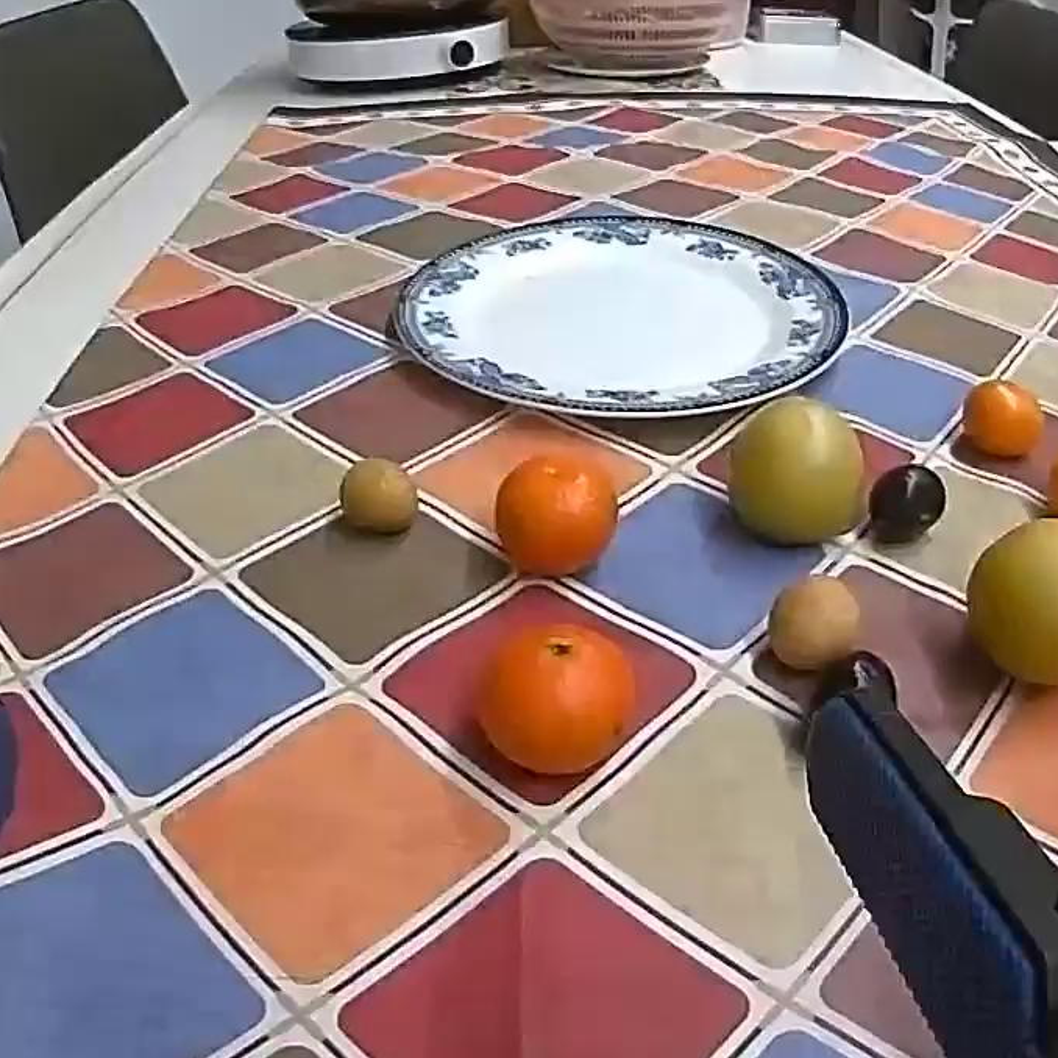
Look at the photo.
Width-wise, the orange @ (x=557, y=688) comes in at 3.9 centimetres.
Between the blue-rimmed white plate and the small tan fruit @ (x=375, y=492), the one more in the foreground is the small tan fruit.
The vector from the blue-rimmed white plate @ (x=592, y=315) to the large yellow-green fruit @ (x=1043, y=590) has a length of 27.4 centimetres.
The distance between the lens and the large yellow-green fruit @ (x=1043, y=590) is 21.8 centimetres.
